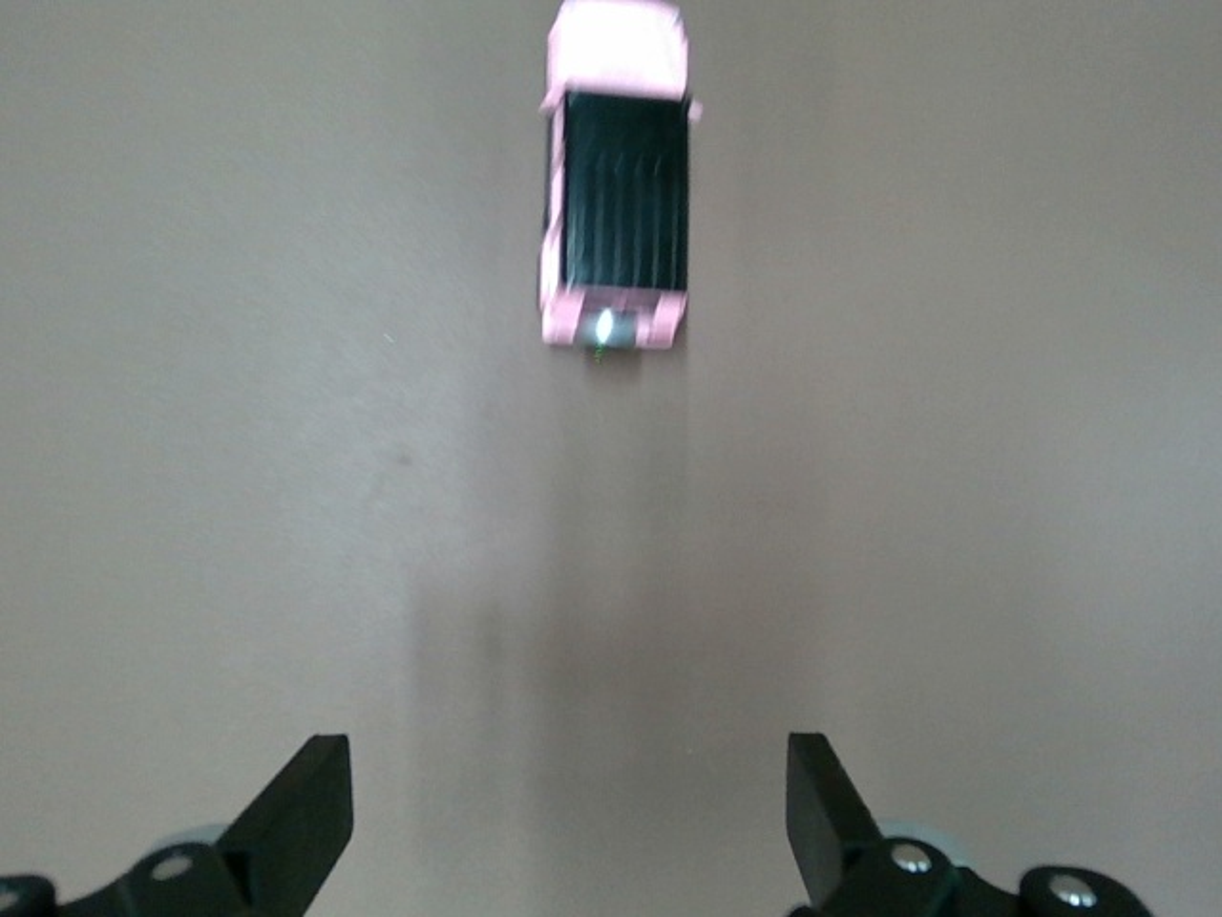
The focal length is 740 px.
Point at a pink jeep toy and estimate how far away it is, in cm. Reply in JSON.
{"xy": [613, 262], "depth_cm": 25.3}
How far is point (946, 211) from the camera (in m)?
0.305
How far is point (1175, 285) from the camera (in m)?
0.317
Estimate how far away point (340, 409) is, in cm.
27.3
